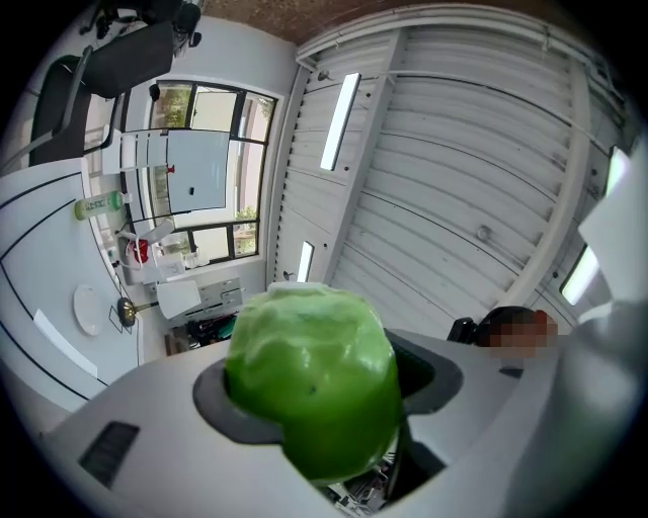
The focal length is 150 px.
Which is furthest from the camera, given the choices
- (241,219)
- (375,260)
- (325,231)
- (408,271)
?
(241,219)

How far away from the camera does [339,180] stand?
1.921 meters

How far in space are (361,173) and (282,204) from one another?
2.000m

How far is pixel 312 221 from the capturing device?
2490mm

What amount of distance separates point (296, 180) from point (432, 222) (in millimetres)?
2321

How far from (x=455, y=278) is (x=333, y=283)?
5.525 feet

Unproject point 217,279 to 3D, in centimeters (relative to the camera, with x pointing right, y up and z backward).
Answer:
(-221.9, -41.9, -269.8)

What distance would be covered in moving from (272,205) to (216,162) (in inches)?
55.97

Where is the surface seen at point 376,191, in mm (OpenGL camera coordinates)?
(562, 769, -1607)

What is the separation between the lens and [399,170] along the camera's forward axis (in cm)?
136.6

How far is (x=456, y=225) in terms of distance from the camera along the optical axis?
3.669 feet

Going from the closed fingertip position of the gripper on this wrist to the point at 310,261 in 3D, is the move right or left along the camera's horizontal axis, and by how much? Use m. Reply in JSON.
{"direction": "left", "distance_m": 0.243}

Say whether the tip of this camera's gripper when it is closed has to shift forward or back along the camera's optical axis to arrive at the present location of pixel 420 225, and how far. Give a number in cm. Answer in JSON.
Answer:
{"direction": "forward", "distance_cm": 124.5}

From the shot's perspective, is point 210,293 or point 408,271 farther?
point 210,293

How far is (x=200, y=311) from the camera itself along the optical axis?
2.603 metres

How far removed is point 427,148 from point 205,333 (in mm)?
5075

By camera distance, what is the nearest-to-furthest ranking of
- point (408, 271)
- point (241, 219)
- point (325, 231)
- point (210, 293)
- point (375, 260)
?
point (408, 271), point (375, 260), point (325, 231), point (210, 293), point (241, 219)

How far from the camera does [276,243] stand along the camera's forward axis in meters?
3.589

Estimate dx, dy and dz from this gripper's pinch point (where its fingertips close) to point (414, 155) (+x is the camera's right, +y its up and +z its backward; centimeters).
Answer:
(85.9, 108.1, -110.2)

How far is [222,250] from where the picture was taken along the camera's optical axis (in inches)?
121.33

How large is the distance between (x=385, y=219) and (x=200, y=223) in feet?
10.672

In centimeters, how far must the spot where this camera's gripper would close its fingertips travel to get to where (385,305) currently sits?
194.8

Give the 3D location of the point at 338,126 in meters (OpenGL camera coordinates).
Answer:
(0.128, 1.415, -1.326)

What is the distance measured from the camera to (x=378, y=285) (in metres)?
1.853

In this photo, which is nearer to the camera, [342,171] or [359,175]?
[359,175]

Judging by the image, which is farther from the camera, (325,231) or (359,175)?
(325,231)

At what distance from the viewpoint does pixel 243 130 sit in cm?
207.1
